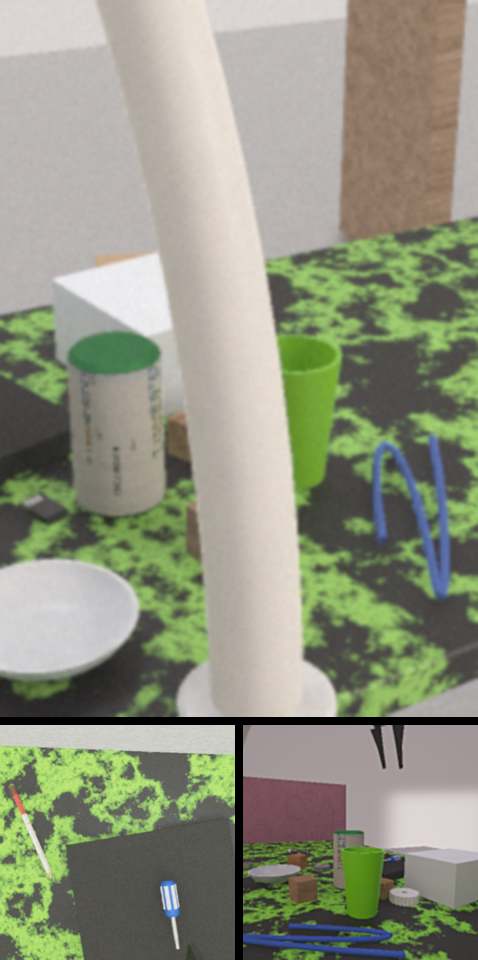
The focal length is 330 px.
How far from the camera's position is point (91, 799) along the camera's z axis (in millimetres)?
435

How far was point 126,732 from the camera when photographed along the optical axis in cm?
113.3

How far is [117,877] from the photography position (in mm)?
411

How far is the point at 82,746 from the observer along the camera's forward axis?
1146mm

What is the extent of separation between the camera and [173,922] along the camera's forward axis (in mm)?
394
